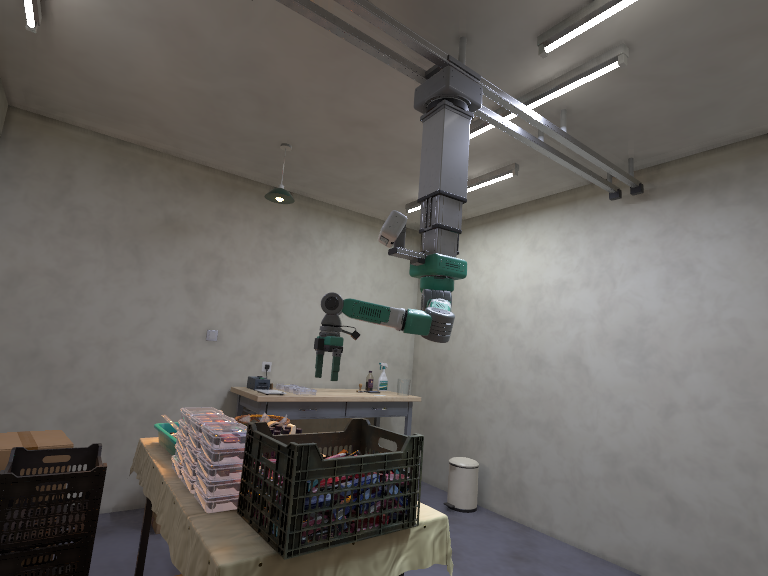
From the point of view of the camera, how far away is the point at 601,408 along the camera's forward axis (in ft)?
9.469

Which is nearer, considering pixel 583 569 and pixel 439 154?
pixel 439 154

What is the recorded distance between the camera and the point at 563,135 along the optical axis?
2.264 meters

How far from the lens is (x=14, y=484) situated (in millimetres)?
1399

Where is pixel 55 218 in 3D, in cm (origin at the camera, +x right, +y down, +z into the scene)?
(-219.6, -46.5, 281.6)

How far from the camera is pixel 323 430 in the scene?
12.622 ft

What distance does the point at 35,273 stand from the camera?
2.731m

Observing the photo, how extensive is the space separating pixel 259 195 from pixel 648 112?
287.9 cm

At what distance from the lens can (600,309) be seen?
299.7cm

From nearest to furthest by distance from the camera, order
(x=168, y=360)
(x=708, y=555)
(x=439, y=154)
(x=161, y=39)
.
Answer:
(x=439, y=154)
(x=161, y=39)
(x=708, y=555)
(x=168, y=360)

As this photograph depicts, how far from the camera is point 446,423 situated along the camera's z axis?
4010mm

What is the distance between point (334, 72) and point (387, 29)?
620mm

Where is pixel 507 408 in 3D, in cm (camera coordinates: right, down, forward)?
(102.4, 99.9, 349.1)

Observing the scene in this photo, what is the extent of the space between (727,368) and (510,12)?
2218mm

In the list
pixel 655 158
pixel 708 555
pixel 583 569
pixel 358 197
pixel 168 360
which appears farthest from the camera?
pixel 358 197

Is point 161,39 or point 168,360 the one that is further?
point 168,360

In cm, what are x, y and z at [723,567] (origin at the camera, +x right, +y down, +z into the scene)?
(181.6, 149.5, 225.3)

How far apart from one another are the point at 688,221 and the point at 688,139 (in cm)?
49.4

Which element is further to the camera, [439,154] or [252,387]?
[252,387]

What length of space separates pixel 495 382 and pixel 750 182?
2.188 m

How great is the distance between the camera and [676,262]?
8.716 feet

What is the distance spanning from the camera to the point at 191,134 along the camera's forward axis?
9.590ft

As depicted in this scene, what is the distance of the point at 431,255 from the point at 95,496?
1.520 m
